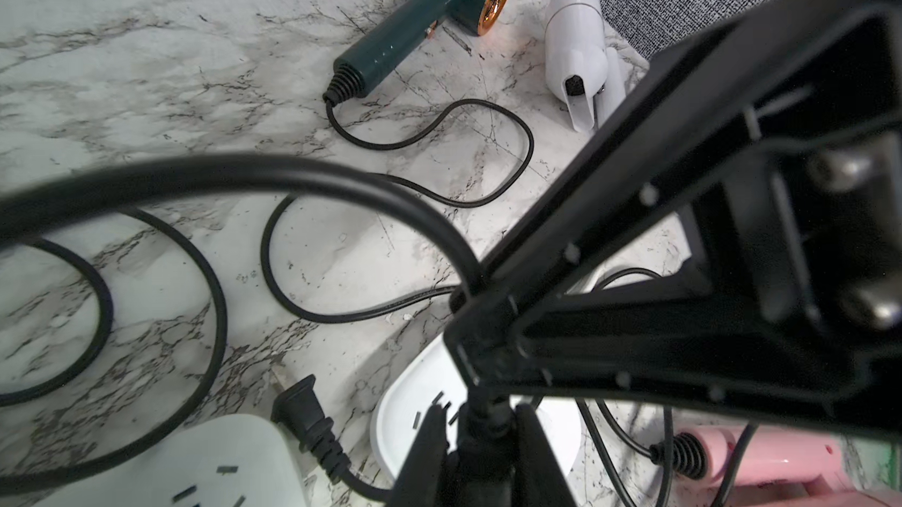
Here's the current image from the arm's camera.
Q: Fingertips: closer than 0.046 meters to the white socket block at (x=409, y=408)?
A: no
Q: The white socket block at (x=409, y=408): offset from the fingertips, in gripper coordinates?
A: left: 0.030 meters; down: 0.067 meters; forward: 0.054 meters
